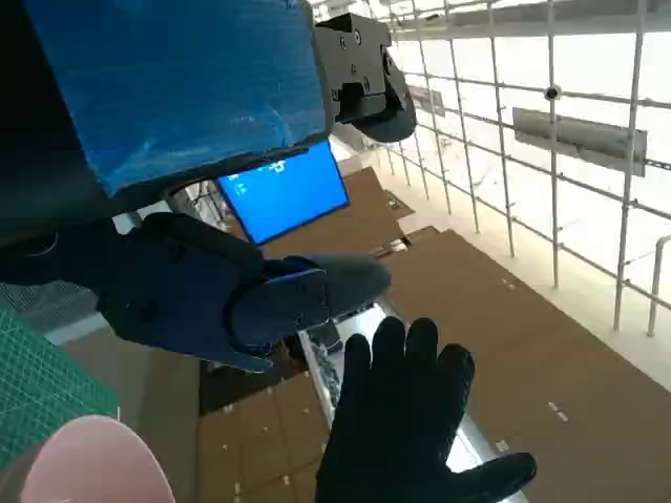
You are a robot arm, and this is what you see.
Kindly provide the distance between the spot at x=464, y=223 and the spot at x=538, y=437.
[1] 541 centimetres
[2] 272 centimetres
2
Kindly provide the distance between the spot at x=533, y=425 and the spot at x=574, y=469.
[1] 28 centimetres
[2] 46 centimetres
1
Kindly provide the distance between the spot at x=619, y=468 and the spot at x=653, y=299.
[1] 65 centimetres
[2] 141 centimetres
2
